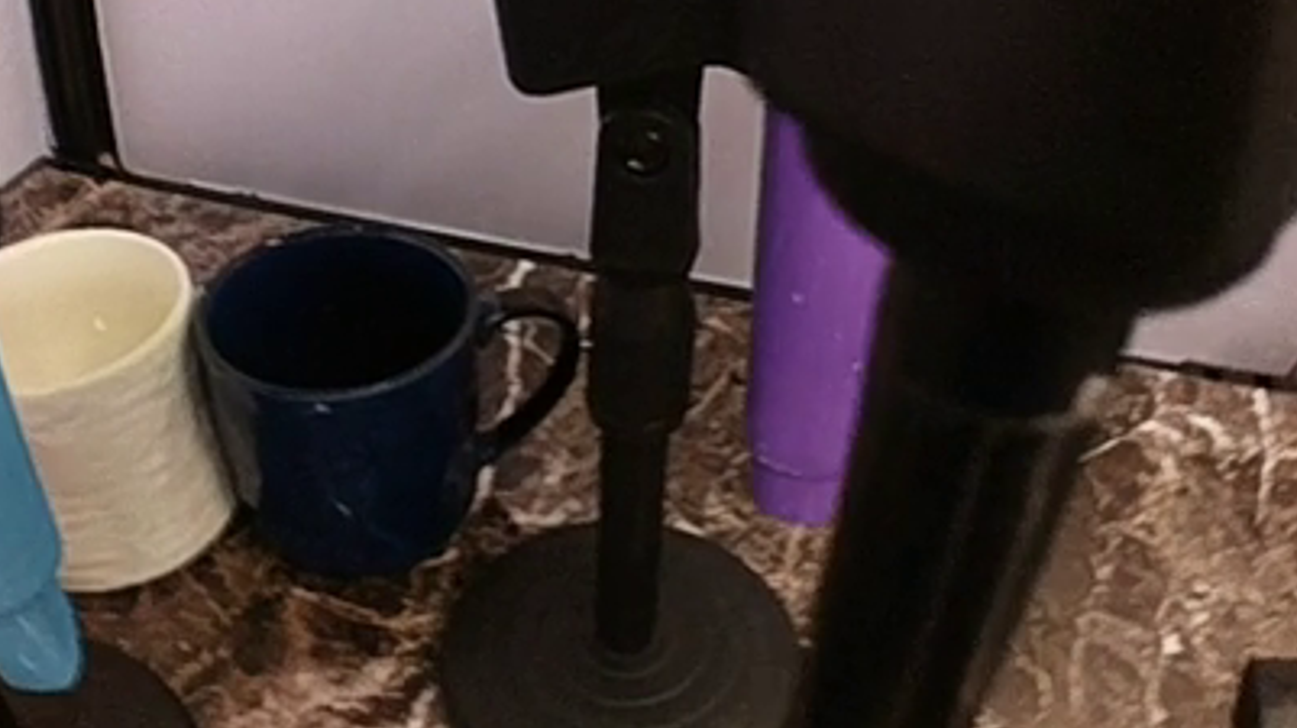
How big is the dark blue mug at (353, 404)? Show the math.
True size ≈ 11.3 cm
Edges: (278, 552), (434, 246)
Size in pixels = √((434 - 278)² + (552 - 246)²) = 343 px
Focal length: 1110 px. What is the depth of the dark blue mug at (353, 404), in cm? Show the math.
Depth = focal length × true size / size in pixels = 1110 × 11.3 / 343 = 36.6 cm
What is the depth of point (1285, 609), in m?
0.347
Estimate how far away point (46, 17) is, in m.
0.571
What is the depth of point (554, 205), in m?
0.589
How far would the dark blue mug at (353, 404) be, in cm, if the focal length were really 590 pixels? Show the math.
Depth = focal length × true size / size in pixels = 590 × 11.3 / 343 = 19.4 cm
